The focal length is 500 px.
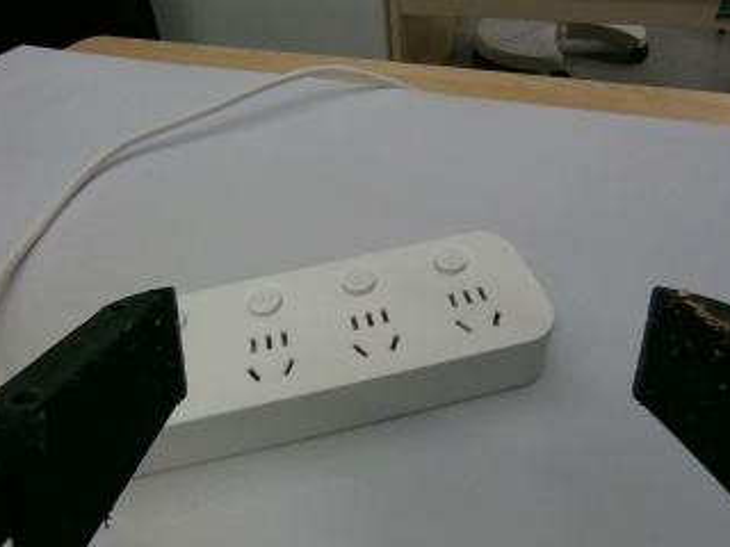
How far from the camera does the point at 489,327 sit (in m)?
0.19

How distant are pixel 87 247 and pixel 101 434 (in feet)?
0.89

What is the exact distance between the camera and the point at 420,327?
197mm

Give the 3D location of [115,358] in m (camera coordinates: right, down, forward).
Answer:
(-0.038, 0.013, 0.074)

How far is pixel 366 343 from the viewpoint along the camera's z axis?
0.19 meters

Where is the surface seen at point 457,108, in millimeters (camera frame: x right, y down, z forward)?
(70, -126, 378)

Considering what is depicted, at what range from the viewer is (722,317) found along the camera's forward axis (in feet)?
0.26

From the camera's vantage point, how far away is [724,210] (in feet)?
0.89

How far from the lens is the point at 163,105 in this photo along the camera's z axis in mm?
434

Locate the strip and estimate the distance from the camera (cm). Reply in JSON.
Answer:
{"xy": [359, 331], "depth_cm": 19.8}

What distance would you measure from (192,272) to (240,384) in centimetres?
11.1

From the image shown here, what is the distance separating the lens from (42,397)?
0.200 feet

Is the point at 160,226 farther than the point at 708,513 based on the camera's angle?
Yes

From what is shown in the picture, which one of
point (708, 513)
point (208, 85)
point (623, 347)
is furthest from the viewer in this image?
point (208, 85)

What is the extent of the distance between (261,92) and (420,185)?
171mm

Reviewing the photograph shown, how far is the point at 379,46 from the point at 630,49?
1.00 metres

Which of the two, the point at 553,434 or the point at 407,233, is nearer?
the point at 553,434

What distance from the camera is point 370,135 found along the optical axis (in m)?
0.36
